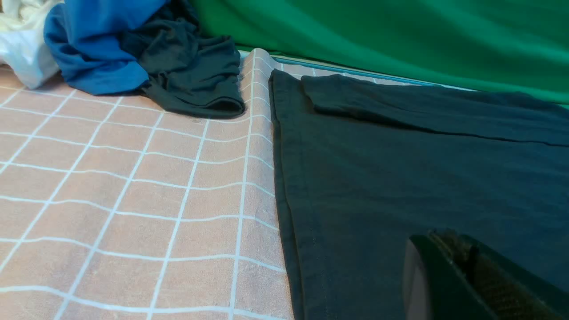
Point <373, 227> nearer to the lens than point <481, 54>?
yes
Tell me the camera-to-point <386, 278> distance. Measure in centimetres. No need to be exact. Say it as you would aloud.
thirty centimetres
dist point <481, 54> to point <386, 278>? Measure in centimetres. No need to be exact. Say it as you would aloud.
forty-nine centimetres
